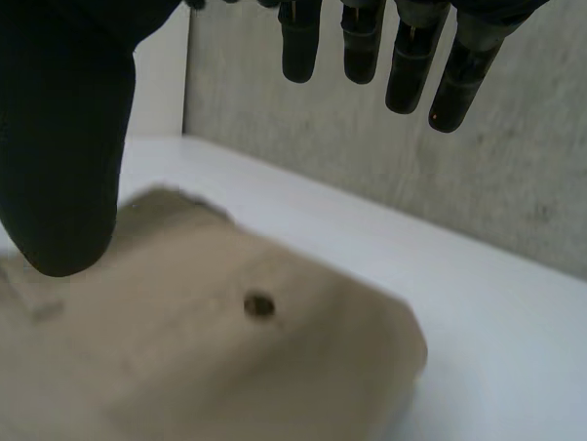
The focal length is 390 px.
> Checking: how far is the spot at column 390, row 202 from my camera right now (centimeters)? Return JSON.
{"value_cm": 67.8}
> Find the distance between the spot at column 505, row 85 and the camera. Measure in centimeters. Return JSON.
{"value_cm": 54.2}
> How far back from the lens is the spot at column 187, row 181 (centimeters)? Return JSON.
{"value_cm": 75.0}
> What distance separates the spot at column 470, row 152 from the camera (centimeters)? Return JSON.
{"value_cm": 58.7}
> How much larger is the depth of the spot at column 196, row 183 than that of the spot at column 407, row 273 (centimeters)? Return JSON.
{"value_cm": 19.8}
> What depth would a depth sensor at the camera report for the spot at column 530, row 39 (centimeters)? Return JSON.
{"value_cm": 51.4}
